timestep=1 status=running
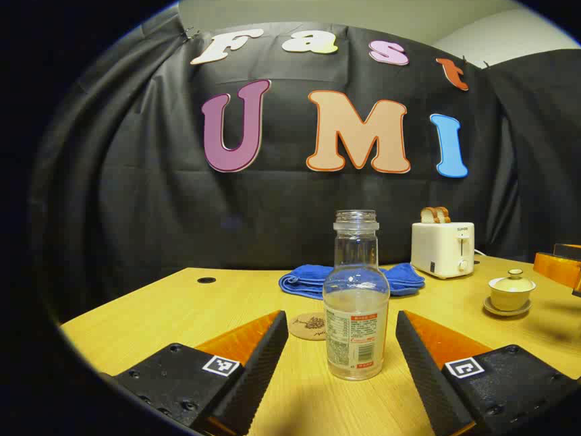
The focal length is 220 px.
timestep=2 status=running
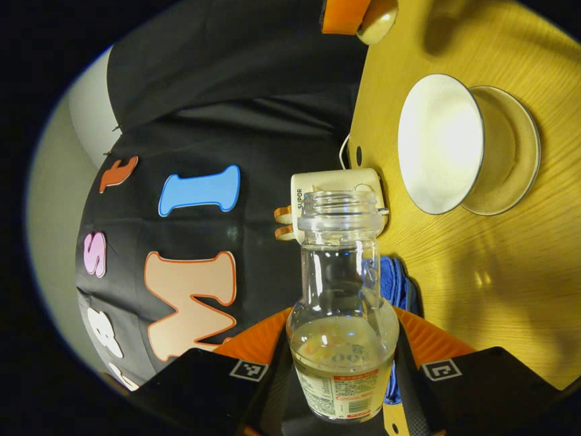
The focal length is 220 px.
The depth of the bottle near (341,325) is 8.8 cm.
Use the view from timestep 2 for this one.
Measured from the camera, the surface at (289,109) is 72.0 cm away.
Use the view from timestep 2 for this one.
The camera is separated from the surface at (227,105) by 72.0 cm.
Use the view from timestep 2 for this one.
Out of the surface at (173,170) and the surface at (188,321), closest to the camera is the surface at (188,321).
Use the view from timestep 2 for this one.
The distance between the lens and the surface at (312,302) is 9.8 cm.
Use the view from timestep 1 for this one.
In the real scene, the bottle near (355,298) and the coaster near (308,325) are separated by 19.2 cm, point to point.
